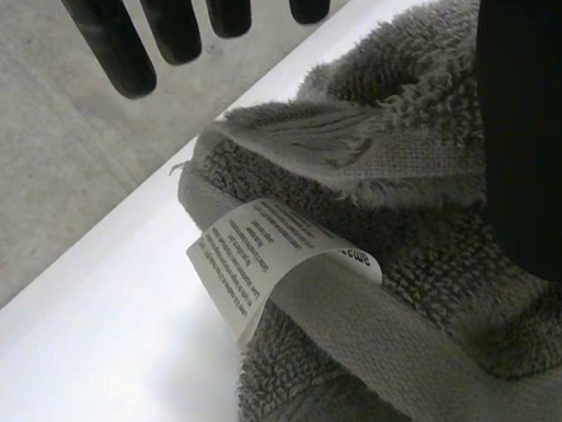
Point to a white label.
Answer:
(270, 254)

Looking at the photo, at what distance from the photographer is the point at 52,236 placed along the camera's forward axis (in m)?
0.58

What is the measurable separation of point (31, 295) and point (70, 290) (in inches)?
3.86

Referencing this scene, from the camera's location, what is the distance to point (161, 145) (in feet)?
2.13

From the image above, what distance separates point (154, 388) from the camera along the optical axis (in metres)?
0.25

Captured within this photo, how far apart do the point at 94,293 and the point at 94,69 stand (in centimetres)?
31.9

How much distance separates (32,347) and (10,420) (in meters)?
0.08

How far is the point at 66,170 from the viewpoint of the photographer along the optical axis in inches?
23.10

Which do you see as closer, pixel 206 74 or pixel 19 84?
pixel 19 84

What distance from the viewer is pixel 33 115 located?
56.7cm

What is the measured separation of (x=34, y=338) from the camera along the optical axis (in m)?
0.41

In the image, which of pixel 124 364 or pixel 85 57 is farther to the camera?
pixel 85 57

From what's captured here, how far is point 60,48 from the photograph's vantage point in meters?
0.58

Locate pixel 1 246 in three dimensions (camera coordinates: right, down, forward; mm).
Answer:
(-296, 37, 551)

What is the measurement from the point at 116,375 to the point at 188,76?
1.559 ft

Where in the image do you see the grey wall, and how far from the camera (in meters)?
(12, 202), 0.556 meters

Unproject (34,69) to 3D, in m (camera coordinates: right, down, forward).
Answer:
(-0.275, -0.160, 0.566)

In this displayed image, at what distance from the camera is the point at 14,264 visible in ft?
1.83

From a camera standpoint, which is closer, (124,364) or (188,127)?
(124,364)
